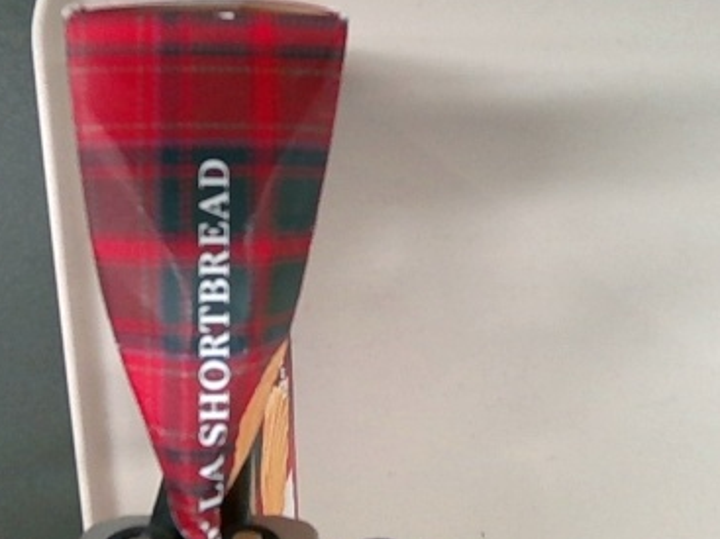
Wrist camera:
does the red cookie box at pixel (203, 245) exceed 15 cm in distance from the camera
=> no
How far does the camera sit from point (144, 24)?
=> 0.101 m
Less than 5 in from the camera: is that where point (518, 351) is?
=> no
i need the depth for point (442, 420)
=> 0.257 m
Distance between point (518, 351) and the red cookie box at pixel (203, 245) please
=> 0.168 m
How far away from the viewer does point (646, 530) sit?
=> 0.283 m
